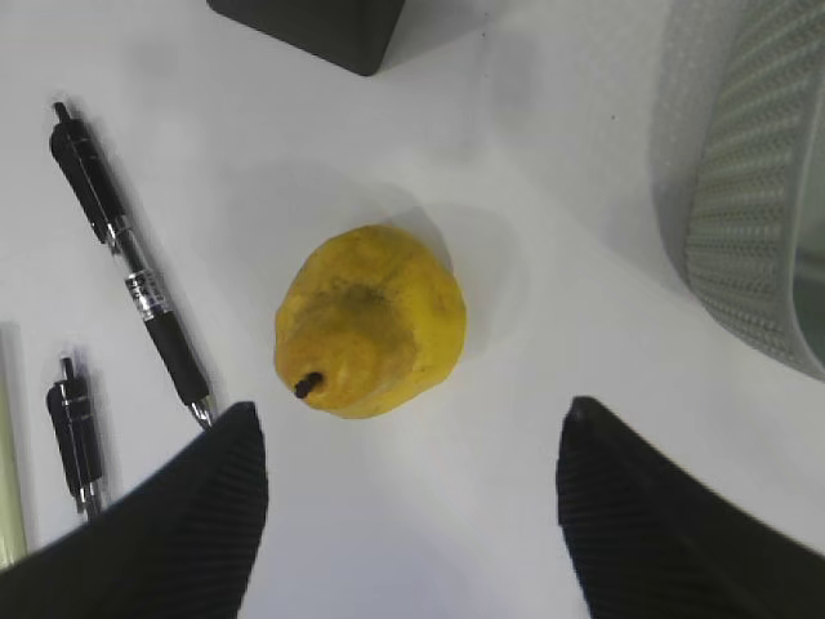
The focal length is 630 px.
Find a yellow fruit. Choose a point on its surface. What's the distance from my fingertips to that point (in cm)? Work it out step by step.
Where the fingertips would meet: at (408, 417), depth ~ 12.1 cm
Yellow fruit: at (370, 321), depth ~ 19.9 cm
Ahead = object depth - fingertip depth = 19.9 - 12.1 = 7.8 cm
Right of the fingertips ~ -1.3 cm
Down from the fingertips ~ -1.4 cm
Straight-line distance = sqrt(ahead**2 + right**2 + down**2) = sqrt(7.8**2 + (-1.3)**2 + (-1.4)**2) = 8.0 cm
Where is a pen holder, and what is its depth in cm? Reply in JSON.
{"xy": [757, 218], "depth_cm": 20.4}
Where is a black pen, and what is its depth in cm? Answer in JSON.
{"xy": [72, 147], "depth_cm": 25.4}
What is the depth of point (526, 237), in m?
0.272
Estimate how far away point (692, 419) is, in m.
0.278
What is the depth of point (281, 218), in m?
0.268
